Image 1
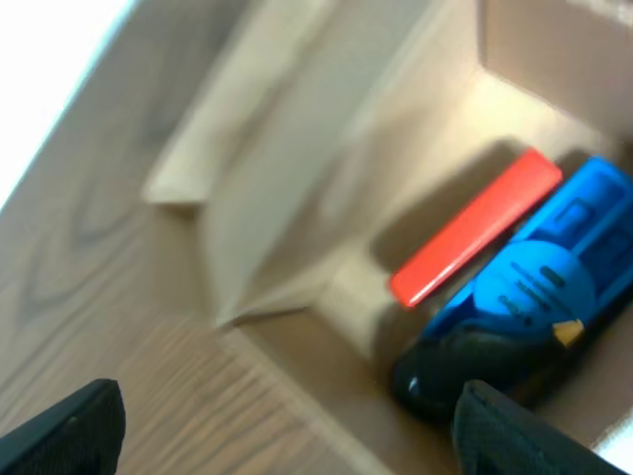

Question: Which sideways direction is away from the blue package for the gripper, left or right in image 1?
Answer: left

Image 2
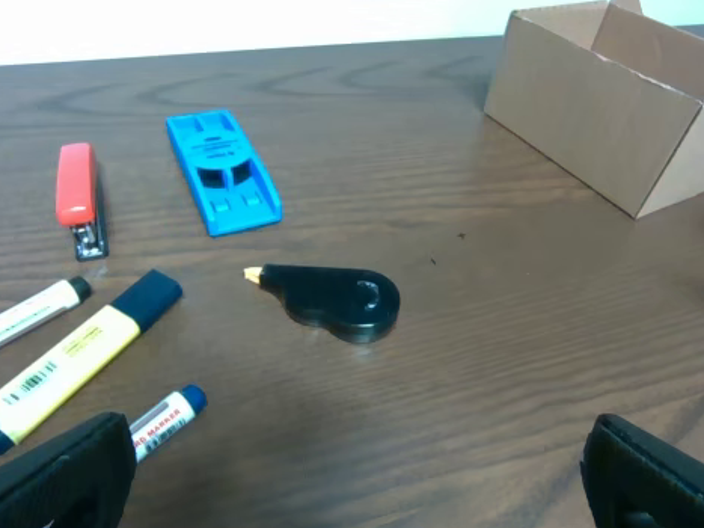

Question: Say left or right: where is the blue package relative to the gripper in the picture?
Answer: left

